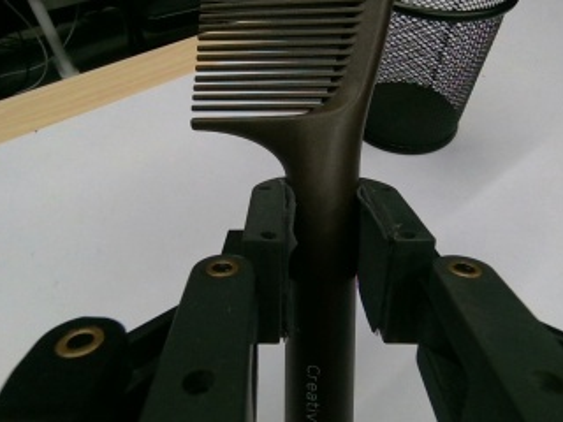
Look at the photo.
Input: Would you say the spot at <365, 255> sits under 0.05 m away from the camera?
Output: No
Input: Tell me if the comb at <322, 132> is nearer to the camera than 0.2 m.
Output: Yes
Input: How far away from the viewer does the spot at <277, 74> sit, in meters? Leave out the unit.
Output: 0.103
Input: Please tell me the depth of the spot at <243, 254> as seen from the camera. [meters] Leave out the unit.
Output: 0.078
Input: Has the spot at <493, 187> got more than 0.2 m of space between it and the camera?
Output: Yes
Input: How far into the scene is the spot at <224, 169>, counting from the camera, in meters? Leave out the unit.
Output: 0.257
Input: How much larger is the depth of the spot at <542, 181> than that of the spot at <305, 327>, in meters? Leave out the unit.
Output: 0.148
